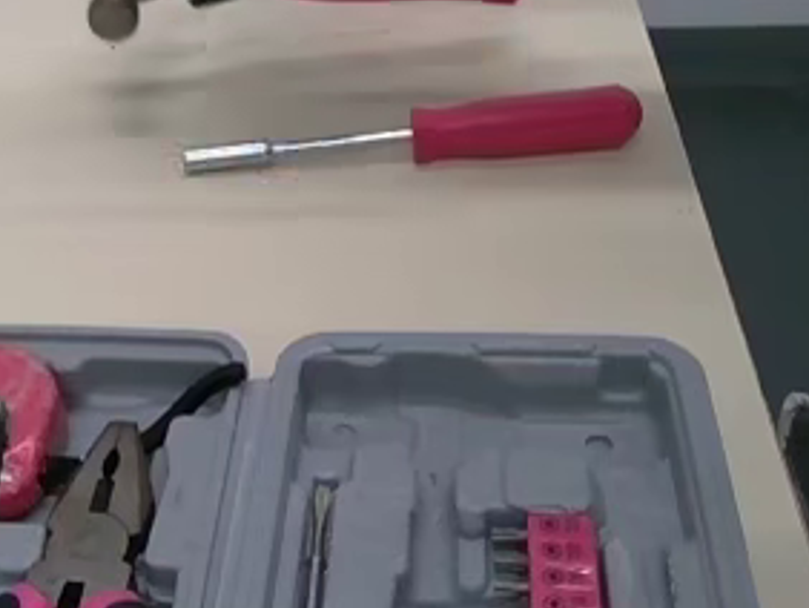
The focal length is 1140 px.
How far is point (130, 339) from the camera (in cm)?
33.6
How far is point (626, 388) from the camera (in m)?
0.318
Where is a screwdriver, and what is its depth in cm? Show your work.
Location: (595, 119)
Edges: (181, 160), (641, 114)
Size in the image = sqrt((641 - 181)^2 + (160 - 114)^2) = 462 px
True size ≈ 17.3 cm
Depth = focal length * true size / size in the image = 1140 * 17.3 / 462 = 42.7 cm
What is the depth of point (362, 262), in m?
0.388
